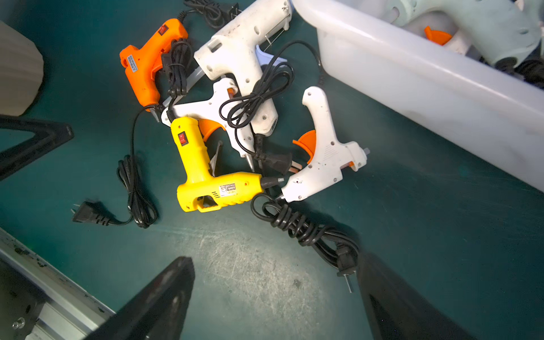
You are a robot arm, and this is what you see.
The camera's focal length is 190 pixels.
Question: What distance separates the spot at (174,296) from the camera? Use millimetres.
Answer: It's about 81 millimetres away.

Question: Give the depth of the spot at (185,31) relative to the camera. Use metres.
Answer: Roughly 0.286 metres.

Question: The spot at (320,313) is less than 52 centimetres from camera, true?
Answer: Yes.

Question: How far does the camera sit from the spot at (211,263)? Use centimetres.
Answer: About 24.7 centimetres from the camera.

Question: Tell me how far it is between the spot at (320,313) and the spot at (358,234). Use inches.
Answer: It comes to 3.8 inches.

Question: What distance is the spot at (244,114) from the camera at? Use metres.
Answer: It's roughly 0.237 metres from the lens.

